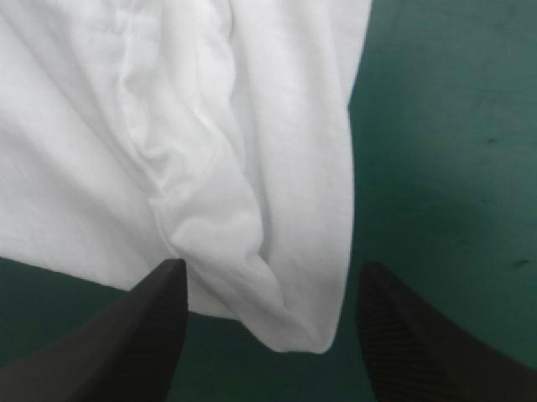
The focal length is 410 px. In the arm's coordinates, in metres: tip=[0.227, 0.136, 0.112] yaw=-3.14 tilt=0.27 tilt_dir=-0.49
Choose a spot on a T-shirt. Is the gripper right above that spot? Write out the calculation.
T-shirt: pixel (209, 167)
Spot straight below the gripper: (282, 266)
Error right in the picture ≈ -0.023 m
Error up in the picture ≈ 0.033 m
Picture right, in the arm's axes = (cos(yaw), sin(yaw)) = (cos(-3.14), sin(-3.14)) = (-1.000, -0.002)
Picture up, in the arm's axes = (-sin(yaw), cos(yaw)) = (0.002, -1.000)
Move = error right * picture right + error up * picture up = -0.023 * (-1.000, -0.002) + 0.033 * (0.002, -1.000) = (0.023, -0.033) m
New position = tip + move = (0.227, 0.136) + (0.023, -0.033) = (0.250, 0.103) m
Distance to move = sqrt(0.023^2 + (-0.033)^2) = 0.040 m
Lined up (within 0.02 m)? 0.040 >= 0.02, so no
